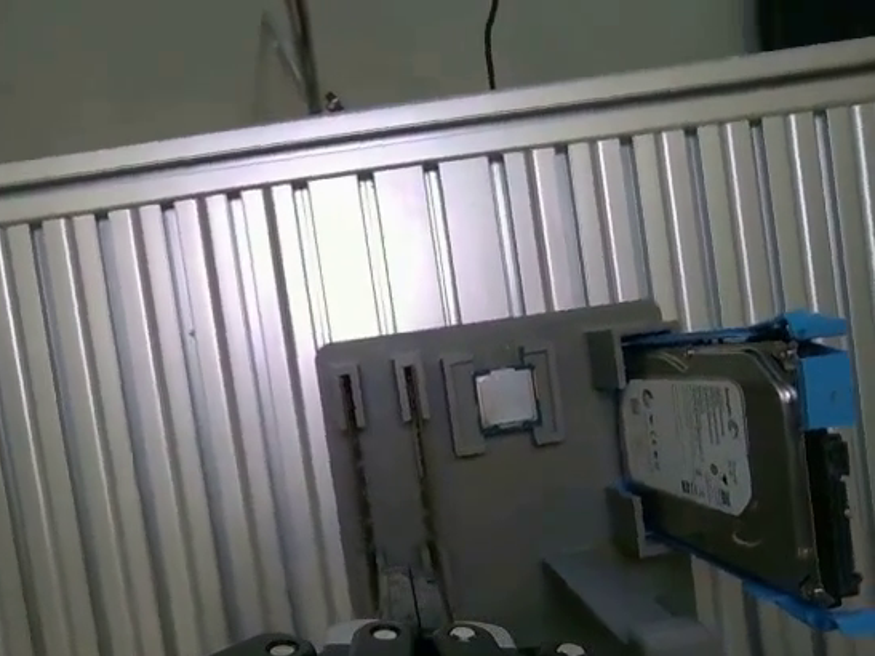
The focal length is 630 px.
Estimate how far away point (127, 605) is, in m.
0.380
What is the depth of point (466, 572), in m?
0.374
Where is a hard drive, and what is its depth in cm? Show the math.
Position in the image: (735, 455)
Endpoints: (733, 334), (743, 575)
Apparent size = sqrt((743 - 733)**2 + (575 - 334)**2) = 241 px
True size ~ 10.3 cm
Depth = focal length * true size / apparent size = 630 * 10.3 / 241 = 26.9 cm
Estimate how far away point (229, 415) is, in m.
0.377
